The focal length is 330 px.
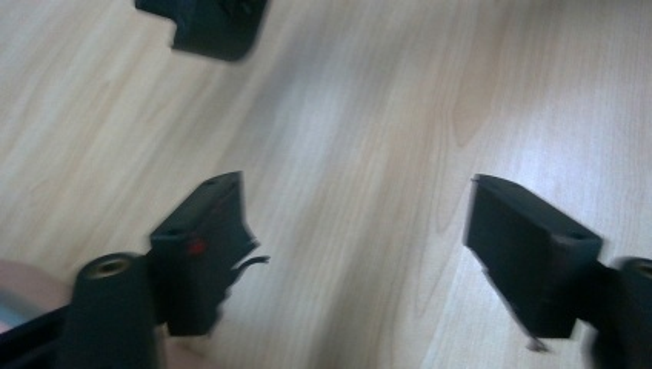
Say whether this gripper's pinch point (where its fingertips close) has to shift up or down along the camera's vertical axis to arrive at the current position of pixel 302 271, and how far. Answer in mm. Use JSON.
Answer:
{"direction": "down", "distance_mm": 45}

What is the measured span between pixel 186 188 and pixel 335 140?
10.8 cm

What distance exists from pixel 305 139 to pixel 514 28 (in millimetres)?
174

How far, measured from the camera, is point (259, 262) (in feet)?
0.676

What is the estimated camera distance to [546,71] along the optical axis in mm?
227

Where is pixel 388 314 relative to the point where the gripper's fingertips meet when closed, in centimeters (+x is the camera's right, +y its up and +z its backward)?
(2.5, -6.5, -7.3)

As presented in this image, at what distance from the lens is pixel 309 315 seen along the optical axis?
19.1 cm

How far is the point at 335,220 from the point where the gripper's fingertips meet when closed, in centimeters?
9.7

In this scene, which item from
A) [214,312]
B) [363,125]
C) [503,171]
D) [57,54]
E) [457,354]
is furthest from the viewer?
[57,54]

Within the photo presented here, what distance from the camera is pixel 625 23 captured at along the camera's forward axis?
9.17 inches

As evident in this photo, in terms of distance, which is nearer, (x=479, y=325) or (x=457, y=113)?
(x=479, y=325)

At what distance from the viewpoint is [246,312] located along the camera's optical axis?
0.196 m

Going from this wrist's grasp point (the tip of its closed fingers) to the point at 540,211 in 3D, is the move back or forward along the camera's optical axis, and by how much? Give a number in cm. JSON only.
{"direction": "back", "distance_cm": 3.7}

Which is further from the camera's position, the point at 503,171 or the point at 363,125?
the point at 363,125

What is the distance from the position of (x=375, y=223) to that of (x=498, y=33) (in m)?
0.170

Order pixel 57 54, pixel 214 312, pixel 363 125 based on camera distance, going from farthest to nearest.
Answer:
pixel 57 54, pixel 363 125, pixel 214 312

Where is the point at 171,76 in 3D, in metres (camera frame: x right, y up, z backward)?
(-0.125, 0.088, -0.269)

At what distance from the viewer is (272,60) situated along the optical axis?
261 mm

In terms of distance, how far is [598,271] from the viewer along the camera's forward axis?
0.066m

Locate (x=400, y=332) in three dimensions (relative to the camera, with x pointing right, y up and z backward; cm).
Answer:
(4.1, -8.1, -18.3)

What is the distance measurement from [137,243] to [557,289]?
0.231 meters

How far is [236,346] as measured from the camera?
190 mm

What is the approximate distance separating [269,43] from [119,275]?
0.242 metres

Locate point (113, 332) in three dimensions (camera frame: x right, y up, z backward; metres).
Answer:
(-0.033, -0.023, -0.051)

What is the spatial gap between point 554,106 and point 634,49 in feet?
0.233

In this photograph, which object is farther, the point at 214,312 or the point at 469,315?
the point at 469,315

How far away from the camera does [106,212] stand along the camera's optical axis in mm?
232
